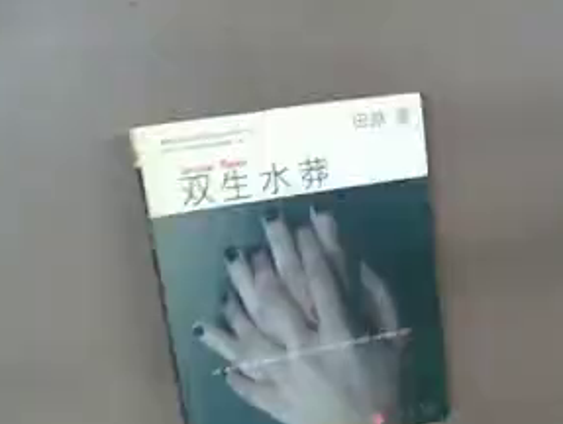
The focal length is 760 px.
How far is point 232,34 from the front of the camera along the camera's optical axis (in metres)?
0.45

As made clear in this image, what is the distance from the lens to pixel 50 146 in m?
0.46

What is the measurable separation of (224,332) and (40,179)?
14.2 centimetres

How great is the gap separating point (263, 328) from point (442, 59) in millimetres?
192

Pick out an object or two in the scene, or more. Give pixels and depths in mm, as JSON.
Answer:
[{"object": "book", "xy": [297, 281], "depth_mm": 452}]

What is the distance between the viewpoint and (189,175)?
433 millimetres

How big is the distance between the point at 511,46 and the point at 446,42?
0.129 feet

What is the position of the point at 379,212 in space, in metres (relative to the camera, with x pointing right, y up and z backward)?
(0.059, -0.001, -0.452)

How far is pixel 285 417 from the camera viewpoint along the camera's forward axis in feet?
1.50

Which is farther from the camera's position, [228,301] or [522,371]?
[522,371]

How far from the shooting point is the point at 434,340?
0.47 meters

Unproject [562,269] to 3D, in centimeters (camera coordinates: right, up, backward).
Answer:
(18.1, -3.7, -47.3)

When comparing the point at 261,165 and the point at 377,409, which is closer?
the point at 261,165

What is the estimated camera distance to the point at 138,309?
0.48m

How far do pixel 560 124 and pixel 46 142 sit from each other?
1.010 ft

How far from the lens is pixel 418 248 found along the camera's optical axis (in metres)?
0.46

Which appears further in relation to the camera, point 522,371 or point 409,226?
point 522,371

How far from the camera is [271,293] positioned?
0.45 meters
